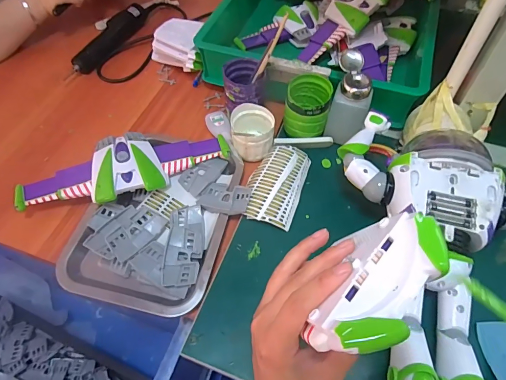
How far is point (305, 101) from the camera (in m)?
0.478
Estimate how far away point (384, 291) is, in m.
0.193
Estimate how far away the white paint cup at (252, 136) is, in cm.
51.8
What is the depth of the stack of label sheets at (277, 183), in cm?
48.3
